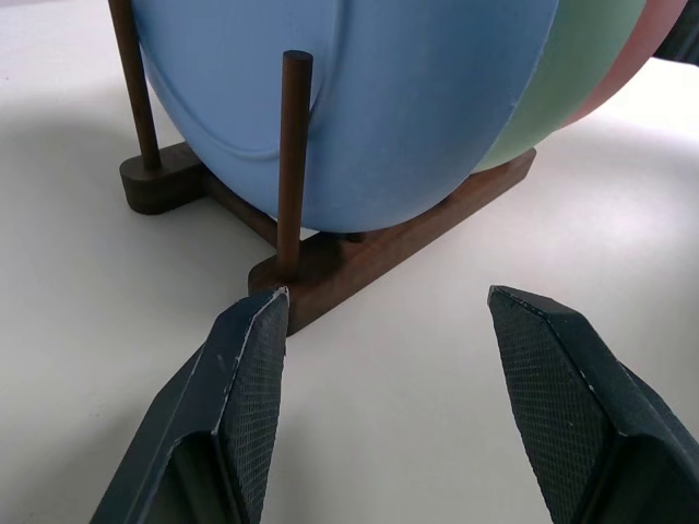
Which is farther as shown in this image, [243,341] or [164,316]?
[164,316]

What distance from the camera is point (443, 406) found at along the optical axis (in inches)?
5.77

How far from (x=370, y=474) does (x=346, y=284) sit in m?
0.070

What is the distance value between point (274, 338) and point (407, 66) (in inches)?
2.75

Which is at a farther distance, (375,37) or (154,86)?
(154,86)

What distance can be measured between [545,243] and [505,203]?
0.120 feet

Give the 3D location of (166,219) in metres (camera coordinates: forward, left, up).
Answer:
(0.196, 0.085, 0.021)

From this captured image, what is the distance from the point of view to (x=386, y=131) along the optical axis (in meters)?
0.113

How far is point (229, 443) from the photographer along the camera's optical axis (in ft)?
0.200

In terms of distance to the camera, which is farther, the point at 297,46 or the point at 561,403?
the point at 297,46

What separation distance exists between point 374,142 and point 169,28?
87 millimetres

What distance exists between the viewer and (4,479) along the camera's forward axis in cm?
11.1

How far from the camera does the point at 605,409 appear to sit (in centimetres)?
6.0

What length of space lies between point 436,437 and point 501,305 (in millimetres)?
60

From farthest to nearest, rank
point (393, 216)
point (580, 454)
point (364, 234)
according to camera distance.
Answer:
1. point (364, 234)
2. point (393, 216)
3. point (580, 454)

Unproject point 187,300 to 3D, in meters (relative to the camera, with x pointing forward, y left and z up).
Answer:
(0.164, 0.063, -0.014)

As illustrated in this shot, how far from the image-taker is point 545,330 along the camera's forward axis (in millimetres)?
76

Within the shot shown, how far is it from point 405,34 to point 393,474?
11.8 cm

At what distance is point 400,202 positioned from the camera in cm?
13.4

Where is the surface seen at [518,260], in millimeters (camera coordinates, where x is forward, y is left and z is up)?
(215, -84, 2)

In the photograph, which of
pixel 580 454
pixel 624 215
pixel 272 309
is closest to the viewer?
pixel 580 454

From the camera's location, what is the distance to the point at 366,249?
0.569 ft

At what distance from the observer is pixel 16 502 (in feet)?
0.352
